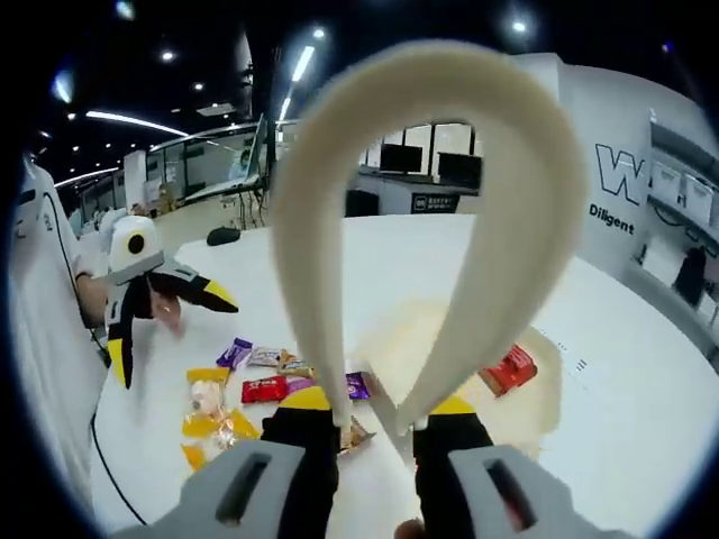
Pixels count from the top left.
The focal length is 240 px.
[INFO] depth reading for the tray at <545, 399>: 6.0in
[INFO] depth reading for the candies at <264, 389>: 6.9in
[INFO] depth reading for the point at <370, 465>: 5.3in
